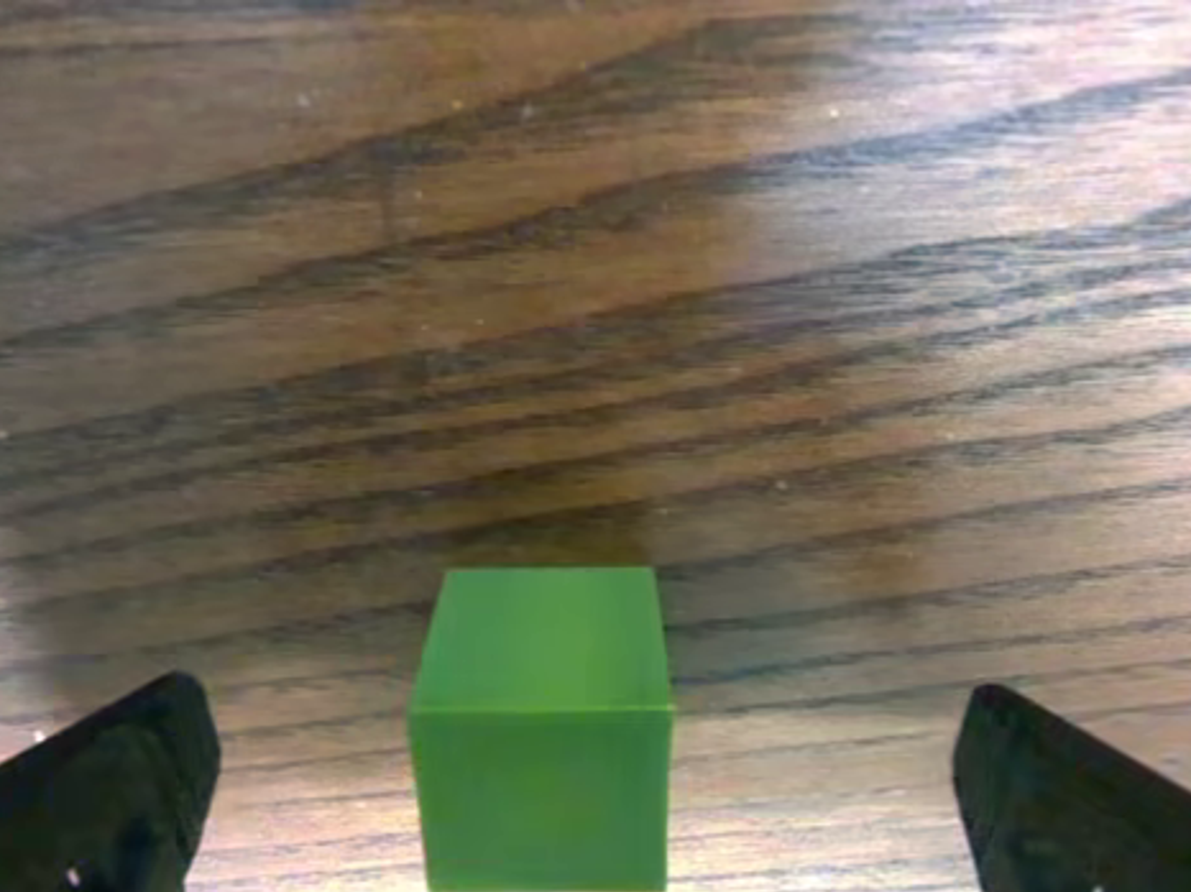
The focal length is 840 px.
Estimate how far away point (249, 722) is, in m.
0.11
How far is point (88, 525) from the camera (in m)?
0.10
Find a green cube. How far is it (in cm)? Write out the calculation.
Pixel: (543, 711)
Edges: (410, 732), (670, 728)
Apparent size = sqrt((670 - 410)^2 + (732 - 728)^2) = 260 px
Real size ≈ 2.5 cm
Distance = focal length * real size / apparent size = 840 * 2.5 / 260 = 8.1 cm
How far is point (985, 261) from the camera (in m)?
0.09
